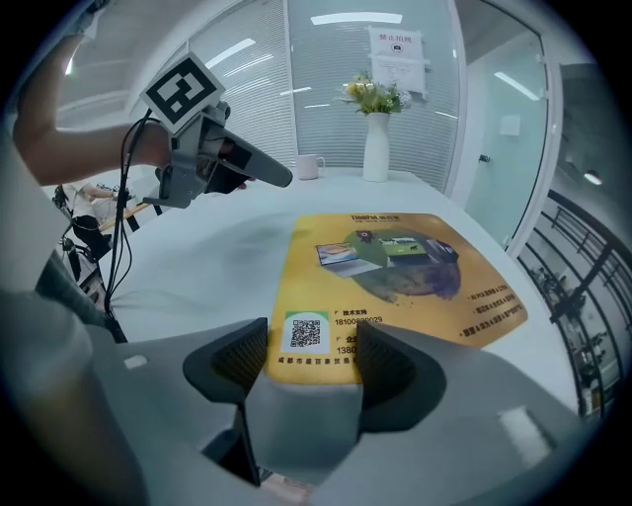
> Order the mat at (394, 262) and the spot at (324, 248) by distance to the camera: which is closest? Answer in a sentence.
Between the mat at (394, 262) and the spot at (324, 248), the one that comes first in depth is the mat at (394, 262).
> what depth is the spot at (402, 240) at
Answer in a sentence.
The z-distance from the camera to the spot at (402, 240) is 19.4 cm.
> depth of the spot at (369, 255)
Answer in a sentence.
The z-distance from the camera to the spot at (369, 255) is 17.4 cm.
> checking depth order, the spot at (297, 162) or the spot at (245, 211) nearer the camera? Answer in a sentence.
In this photo, of the spot at (297, 162) and the spot at (245, 211), the one closer to the camera is the spot at (245, 211).
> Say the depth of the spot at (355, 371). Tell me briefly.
The depth of the spot at (355, 371) is 8.2 cm.
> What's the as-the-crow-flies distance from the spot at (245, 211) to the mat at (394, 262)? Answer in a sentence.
The distance separating the spot at (245, 211) and the mat at (394, 262) is roughly 31.8 cm.
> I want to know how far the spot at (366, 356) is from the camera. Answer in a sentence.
The image puts the spot at (366, 356) at a depth of 7.4 cm.
